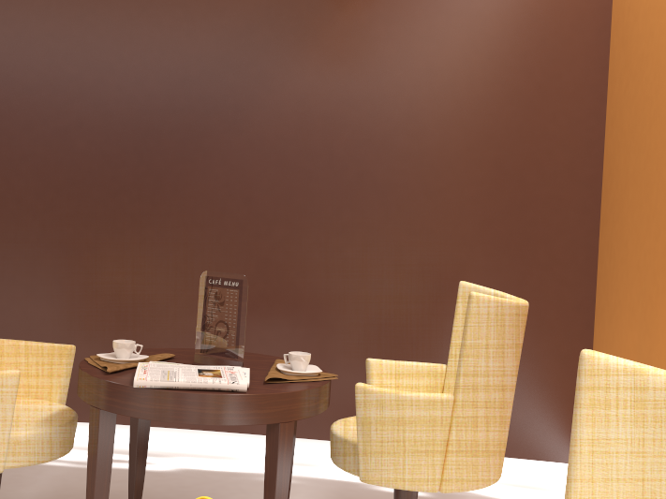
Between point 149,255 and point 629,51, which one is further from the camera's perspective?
point 149,255

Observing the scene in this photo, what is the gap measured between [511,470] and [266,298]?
1.55m

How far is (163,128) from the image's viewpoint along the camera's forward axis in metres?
4.31

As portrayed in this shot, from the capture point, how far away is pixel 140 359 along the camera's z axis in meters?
2.85

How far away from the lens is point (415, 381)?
3414 millimetres

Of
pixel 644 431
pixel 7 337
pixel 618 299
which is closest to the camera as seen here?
pixel 644 431

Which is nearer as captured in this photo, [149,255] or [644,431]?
[644,431]

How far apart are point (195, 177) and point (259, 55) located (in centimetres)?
73

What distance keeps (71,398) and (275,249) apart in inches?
52.1

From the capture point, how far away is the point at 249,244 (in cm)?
434

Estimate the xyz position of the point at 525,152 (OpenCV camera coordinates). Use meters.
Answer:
(0.98, -0.50, 4.28)

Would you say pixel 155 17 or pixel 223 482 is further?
pixel 155 17

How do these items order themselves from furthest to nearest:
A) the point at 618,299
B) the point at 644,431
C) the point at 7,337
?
the point at 7,337, the point at 618,299, the point at 644,431

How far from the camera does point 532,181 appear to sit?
4.28m

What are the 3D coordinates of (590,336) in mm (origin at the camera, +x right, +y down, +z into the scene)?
(1285, 433, 4278)

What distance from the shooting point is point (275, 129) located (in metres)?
4.33

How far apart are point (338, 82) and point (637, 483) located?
3.26 meters

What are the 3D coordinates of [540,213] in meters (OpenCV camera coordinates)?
(1.05, -0.18, 4.28)

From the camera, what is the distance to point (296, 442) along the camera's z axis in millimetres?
4462

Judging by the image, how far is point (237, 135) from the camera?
4.32 m

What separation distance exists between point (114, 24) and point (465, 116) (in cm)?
190

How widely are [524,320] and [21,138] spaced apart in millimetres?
2764

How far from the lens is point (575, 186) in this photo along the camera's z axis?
4.27 m
